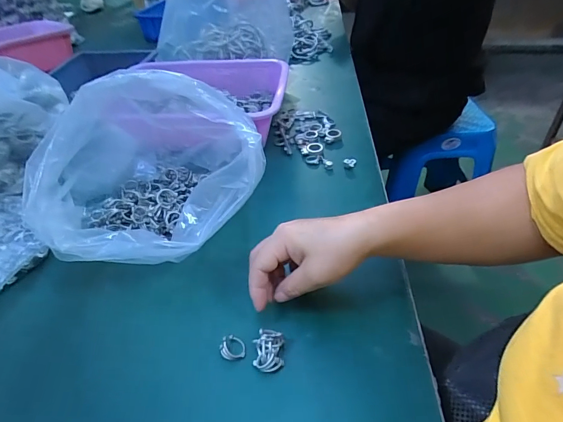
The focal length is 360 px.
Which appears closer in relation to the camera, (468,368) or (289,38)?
(468,368)

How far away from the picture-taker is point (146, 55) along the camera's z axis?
798mm

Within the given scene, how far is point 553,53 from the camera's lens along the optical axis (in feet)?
7.308

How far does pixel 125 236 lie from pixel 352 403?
0.254 meters

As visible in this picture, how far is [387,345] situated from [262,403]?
0.121 metres

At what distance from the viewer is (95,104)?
332 mm

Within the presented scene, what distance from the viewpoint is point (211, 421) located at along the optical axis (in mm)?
298

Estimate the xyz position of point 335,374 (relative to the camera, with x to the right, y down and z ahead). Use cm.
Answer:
(4.8, 14.4, 31.9)

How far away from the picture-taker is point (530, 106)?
1.946 metres

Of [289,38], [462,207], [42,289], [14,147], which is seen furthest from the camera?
[289,38]

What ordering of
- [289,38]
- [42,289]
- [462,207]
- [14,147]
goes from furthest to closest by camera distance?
[289,38] → [14,147] → [42,289] → [462,207]

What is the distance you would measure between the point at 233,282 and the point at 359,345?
147 mm

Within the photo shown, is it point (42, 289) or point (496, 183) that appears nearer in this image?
point (496, 183)

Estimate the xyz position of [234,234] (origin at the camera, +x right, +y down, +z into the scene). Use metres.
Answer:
(-0.055, 0.028, 0.433)

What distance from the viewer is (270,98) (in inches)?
26.19

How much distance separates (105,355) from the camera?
0.344 metres

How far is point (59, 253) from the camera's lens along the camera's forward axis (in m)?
0.331

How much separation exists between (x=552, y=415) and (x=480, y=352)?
190 mm

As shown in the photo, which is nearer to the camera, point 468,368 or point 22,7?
point 468,368

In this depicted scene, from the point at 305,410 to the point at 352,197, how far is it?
0.276 m

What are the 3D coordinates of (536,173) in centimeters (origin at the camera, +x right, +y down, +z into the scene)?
(20.7, -3.1, 28.5)

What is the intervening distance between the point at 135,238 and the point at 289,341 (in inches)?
6.92

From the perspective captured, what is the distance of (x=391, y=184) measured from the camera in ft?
3.773
